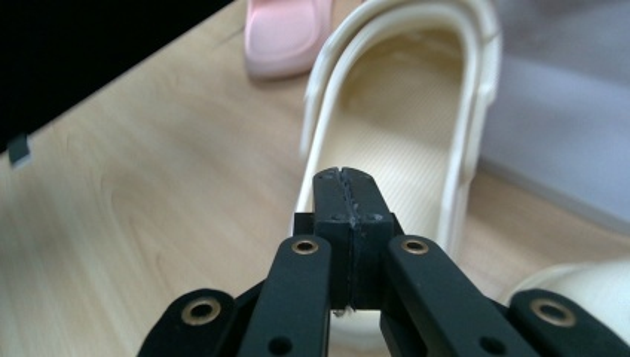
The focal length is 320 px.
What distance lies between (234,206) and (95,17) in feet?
1.223

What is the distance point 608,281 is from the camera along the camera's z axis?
163 mm

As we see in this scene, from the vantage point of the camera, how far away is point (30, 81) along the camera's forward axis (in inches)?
15.39

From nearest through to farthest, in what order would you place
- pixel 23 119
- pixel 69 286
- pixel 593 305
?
pixel 593 305
pixel 69 286
pixel 23 119

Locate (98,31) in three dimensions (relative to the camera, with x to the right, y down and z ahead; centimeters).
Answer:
(-29.1, -19.7, 43.3)

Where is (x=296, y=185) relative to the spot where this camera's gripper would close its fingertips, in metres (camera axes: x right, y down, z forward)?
(-0.022, -0.001, 0.130)

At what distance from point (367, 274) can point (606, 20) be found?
1.067ft

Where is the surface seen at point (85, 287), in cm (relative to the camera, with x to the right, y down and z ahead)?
(-16.5, 7.9, 23.1)

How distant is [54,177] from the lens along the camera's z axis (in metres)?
0.311

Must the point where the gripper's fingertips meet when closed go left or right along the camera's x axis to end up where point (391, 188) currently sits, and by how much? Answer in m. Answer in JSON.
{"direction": "right", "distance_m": 0.038}

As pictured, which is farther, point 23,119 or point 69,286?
point 23,119

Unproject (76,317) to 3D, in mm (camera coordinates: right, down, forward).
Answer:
(-162, 95, 219)

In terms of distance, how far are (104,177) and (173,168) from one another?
2.79 inches

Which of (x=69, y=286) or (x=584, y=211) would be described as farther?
(x=69, y=286)

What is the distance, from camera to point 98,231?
25.9 cm

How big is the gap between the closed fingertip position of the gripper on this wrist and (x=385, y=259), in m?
0.040

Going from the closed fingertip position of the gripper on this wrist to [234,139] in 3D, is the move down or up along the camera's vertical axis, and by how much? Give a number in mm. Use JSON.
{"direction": "up", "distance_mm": 41}

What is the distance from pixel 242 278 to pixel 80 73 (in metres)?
0.387

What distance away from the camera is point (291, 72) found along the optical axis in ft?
1.004

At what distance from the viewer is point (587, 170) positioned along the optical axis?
0.189 m

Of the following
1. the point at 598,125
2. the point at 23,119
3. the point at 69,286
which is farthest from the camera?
the point at 23,119

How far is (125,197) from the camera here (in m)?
0.275

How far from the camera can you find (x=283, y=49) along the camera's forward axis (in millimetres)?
301

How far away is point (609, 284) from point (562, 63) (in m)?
0.168

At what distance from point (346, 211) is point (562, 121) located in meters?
0.208

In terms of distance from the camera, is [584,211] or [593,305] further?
[584,211]

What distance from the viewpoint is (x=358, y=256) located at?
0.259 ft
